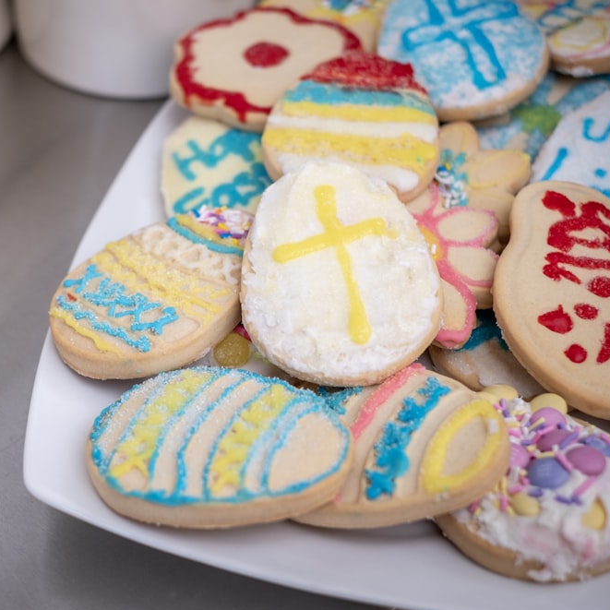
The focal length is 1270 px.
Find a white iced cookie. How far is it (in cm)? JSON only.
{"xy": [337, 278], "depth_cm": 41.7}
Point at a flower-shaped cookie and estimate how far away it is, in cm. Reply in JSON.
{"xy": [459, 259], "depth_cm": 44.5}
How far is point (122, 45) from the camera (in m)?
0.535
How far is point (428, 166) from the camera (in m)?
0.461
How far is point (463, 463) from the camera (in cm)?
38.0
